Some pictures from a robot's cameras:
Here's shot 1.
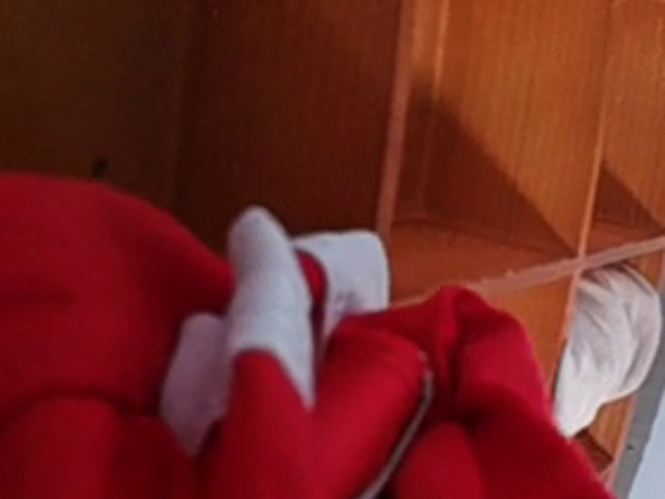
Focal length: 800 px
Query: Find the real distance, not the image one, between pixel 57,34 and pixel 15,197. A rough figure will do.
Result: approximately 5 cm
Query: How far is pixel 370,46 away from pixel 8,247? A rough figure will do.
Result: approximately 6 cm
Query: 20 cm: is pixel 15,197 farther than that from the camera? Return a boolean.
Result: false
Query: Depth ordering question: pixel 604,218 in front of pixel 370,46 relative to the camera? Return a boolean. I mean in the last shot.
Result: false
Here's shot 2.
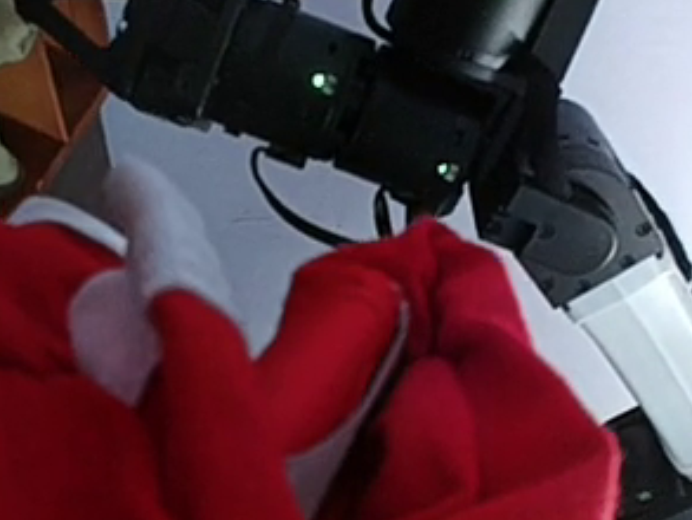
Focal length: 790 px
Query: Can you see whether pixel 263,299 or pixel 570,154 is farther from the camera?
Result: pixel 263,299
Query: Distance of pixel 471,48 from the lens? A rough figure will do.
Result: approximately 29 cm
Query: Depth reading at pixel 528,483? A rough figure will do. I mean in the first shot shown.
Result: approximately 8 cm
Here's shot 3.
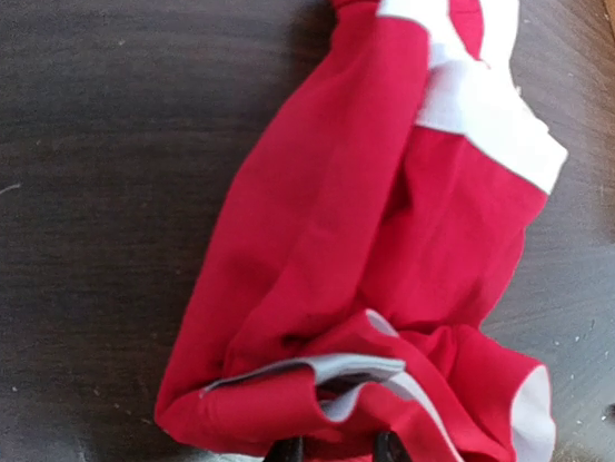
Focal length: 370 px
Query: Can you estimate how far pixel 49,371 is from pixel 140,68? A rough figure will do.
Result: approximately 9 cm
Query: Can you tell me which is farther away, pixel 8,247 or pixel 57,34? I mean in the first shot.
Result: pixel 57,34
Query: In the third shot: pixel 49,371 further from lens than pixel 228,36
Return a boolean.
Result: false
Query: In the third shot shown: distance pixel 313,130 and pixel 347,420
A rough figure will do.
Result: approximately 7 cm
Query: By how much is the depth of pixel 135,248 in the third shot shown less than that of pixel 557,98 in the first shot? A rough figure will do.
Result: 10 cm
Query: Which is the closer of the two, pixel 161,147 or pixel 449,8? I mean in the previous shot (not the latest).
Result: pixel 449,8
